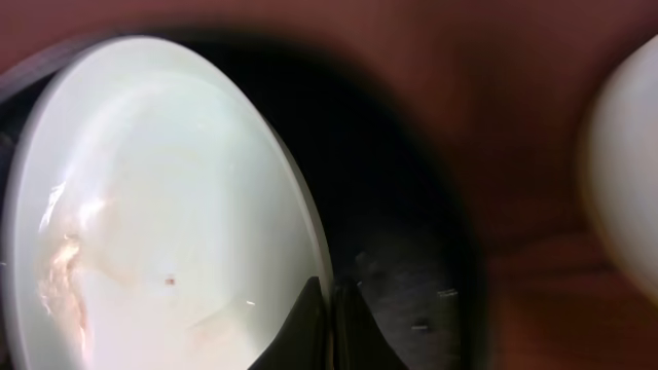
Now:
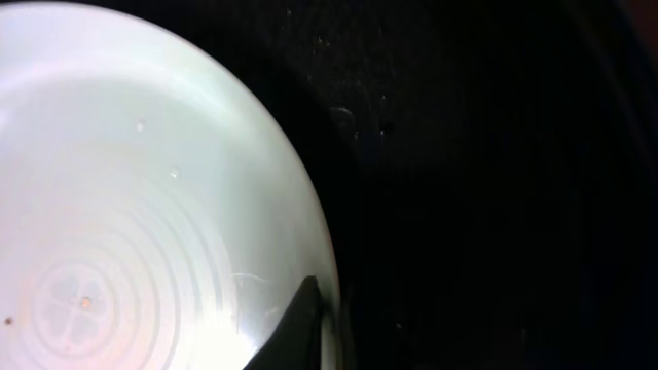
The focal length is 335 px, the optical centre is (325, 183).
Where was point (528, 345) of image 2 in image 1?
[417, 330]
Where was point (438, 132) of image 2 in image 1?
[371, 222]
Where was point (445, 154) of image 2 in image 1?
[375, 233]
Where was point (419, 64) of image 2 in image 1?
[361, 188]
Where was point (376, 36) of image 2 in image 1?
[340, 174]
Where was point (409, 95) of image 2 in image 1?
[357, 204]
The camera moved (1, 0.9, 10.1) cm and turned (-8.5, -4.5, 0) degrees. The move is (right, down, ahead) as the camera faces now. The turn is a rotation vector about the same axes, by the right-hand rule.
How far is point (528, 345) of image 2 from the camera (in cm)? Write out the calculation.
Same point in image 1: (417, 330)
Lens distortion: small
Corrected for the turn = (417, 330) rotated by (8.5, 4.5, 0) degrees = (440, 277)
Parallax in x = 440 - 528 = -88 px
Pixels from centre = 440 - 325 = 115 px
Depth = (focal length * move right - pixels from centre * move ahead) / parallax = (335 * 1 - 115 * 10.1) / (-88) = (335 - 1161.5) / (-88) = -826.5 / (-88) = 9.4 cm
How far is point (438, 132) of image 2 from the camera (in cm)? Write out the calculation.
Same point in image 1: (371, 222)
Lens distortion: small
Corrected for the turn = (371, 222) rotated by (8.5, 4.5, 0) degrees = (398, 172)
Parallax in x = 398 - 438 = -40 px
Pixels from centre = 398 - 325 = 73 px
Depth = (focal length * move right - pixels from centre * move ahead) / parallax = (335 * 1 - 73 * 10.1) / (-40) = (335 - 737.3) / (-40) = -402.3 / (-40) = 10.1 cm
